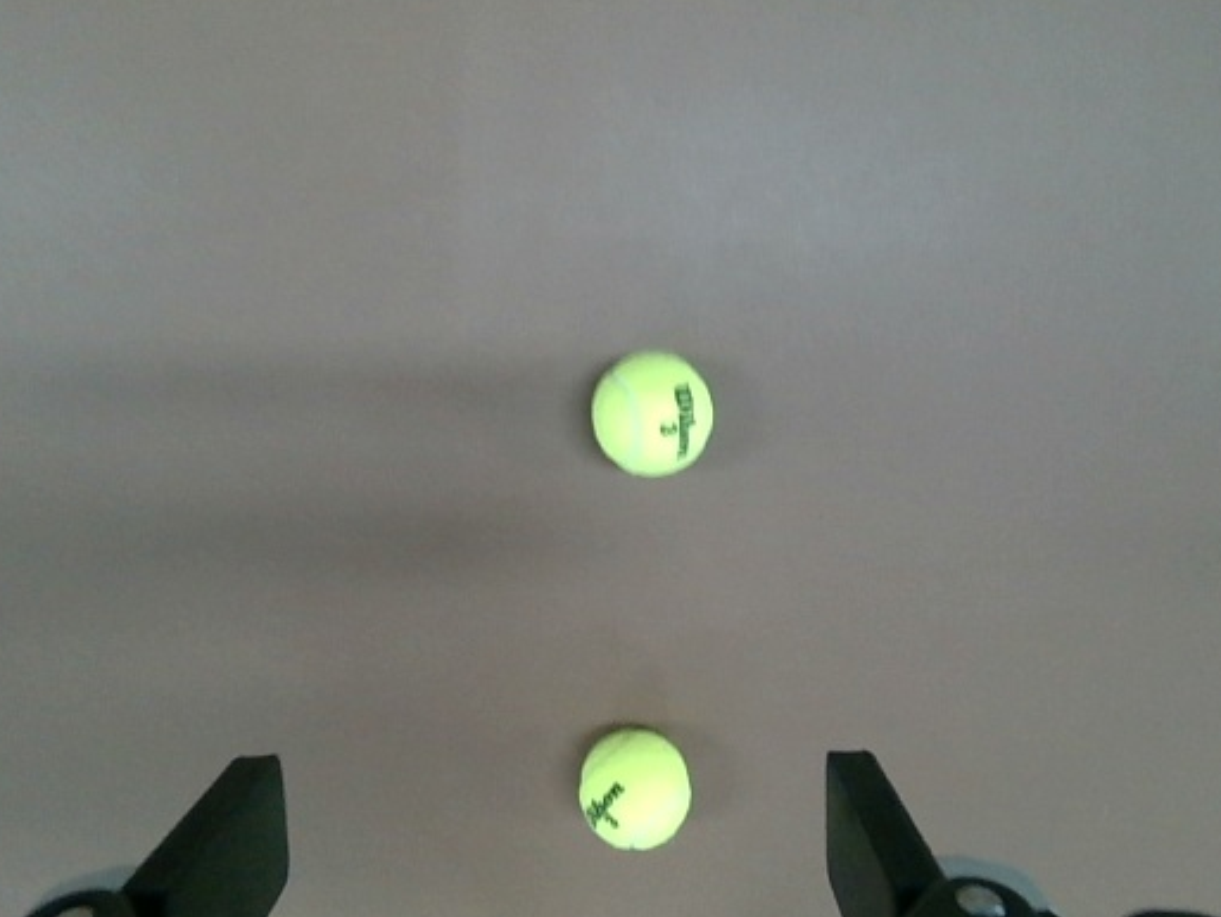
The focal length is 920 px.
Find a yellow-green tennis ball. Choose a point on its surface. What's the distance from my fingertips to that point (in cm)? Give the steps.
Where the fingertips would meet: at (555, 768), depth ≈ 16.4 cm
Yellow-green tennis ball: at (649, 412), depth ≈ 49.2 cm
Ahead = object depth - fingertip depth = 49.2 - 16.4 = 32.8 cm
Right of the fingertips ≈ 2.9 cm
Down from the fingertips ≈ -7.1 cm
Straight-line distance = √(ahead² + right² + down²) = √(32.8² + 2.9² + (-7.1)²) = 33.7 cm
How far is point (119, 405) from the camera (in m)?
0.547
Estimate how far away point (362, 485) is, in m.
0.558
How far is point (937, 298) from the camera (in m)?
0.541
